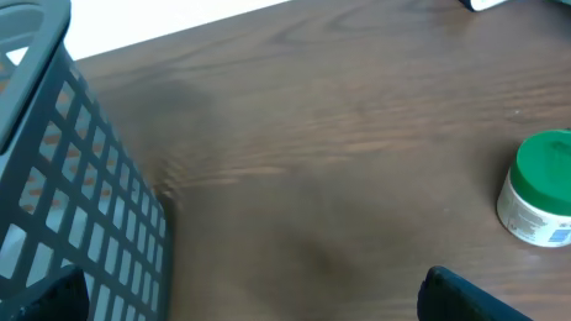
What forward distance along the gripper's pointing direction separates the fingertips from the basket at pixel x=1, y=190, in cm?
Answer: 8.4 cm
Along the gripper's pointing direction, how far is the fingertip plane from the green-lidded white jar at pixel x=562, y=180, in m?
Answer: 0.183 m
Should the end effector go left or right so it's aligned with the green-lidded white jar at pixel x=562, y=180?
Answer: right
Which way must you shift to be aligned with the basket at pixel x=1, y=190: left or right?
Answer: left
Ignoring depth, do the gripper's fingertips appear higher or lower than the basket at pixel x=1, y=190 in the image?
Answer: lower
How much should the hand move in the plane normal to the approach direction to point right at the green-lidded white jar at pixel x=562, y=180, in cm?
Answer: 23.3 cm to the right, 8.0 cm down
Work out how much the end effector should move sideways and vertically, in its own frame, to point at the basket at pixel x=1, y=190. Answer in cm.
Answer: 11.3 cm to the left, 2.6 cm down
